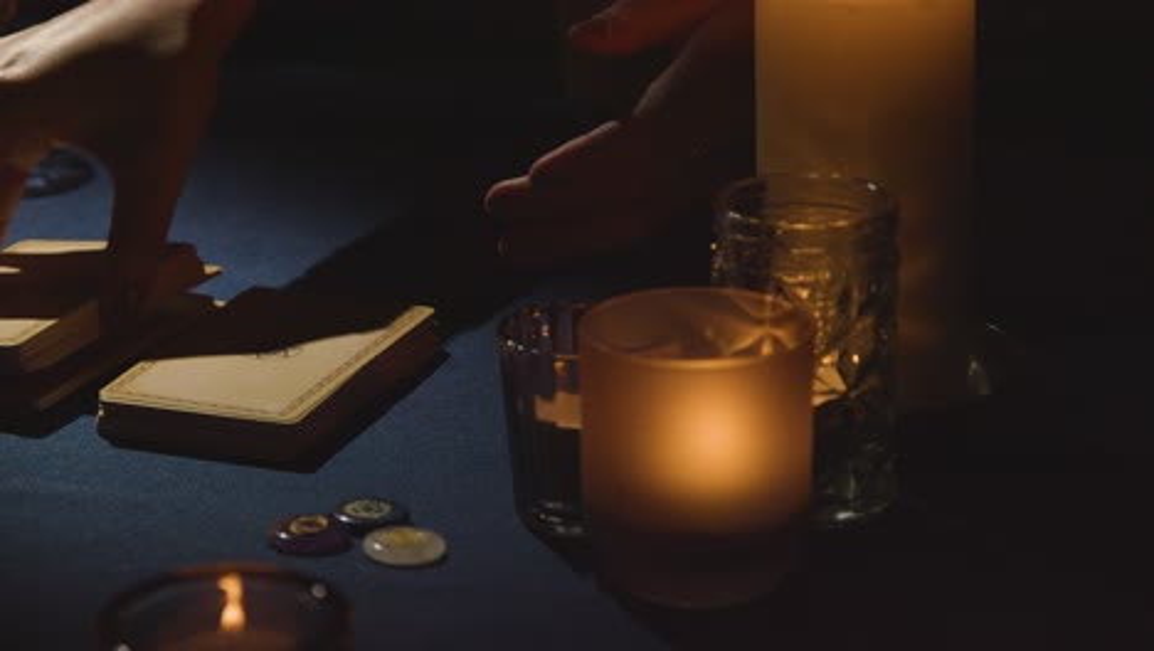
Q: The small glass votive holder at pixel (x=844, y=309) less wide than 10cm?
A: Yes.
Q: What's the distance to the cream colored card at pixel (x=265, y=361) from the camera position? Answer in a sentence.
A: Its depth is about 93.3cm.
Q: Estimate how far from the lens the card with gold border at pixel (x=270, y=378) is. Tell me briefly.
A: Depth: 91.4cm.
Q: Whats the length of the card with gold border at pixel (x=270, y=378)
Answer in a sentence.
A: It's about 11.1cm long.
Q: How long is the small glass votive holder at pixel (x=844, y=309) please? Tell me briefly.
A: Looks like 10.2cm.
